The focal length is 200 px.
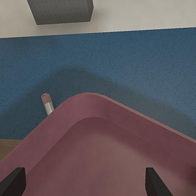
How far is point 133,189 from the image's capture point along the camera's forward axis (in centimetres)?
22.9

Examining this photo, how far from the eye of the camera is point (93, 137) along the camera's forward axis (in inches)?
11.07

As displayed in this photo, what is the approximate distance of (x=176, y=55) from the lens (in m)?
0.376

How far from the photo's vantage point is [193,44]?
391 millimetres

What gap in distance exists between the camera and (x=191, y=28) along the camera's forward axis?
0.428 metres

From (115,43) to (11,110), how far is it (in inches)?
9.71

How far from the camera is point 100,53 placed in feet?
1.354

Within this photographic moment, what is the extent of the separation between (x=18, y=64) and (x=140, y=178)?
0.334m

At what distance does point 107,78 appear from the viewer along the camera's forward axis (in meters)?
0.361

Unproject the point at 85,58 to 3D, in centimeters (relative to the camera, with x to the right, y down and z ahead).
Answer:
(-2.5, -8.0, 40.8)

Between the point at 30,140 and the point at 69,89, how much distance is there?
13.5 cm

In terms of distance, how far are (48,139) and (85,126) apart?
57 mm

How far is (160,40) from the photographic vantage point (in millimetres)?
414

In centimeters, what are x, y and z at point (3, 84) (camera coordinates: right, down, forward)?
(-18.1, -2.5, 38.9)

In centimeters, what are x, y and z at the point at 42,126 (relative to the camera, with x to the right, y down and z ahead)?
(-6.8, 3.4, 24.6)

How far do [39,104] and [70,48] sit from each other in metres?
0.157

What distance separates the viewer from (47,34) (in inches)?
78.55

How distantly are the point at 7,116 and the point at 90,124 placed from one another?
0.144m
